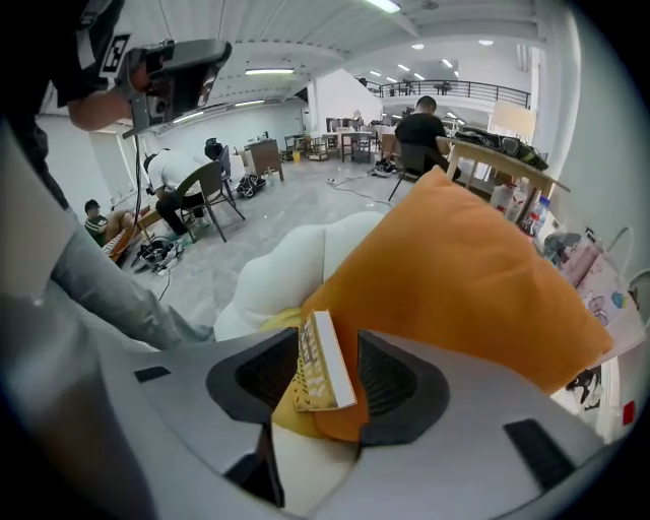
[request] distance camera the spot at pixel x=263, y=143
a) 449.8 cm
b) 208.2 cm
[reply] b)
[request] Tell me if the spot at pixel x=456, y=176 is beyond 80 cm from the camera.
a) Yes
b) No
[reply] a)
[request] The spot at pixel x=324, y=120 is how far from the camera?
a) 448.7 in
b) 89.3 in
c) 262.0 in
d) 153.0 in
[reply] d)
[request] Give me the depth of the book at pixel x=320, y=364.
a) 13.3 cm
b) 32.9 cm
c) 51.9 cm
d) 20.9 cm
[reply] d)
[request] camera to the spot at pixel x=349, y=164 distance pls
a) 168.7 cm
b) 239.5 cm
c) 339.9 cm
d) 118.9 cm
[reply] c)
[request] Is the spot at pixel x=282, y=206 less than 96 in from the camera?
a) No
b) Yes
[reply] b)
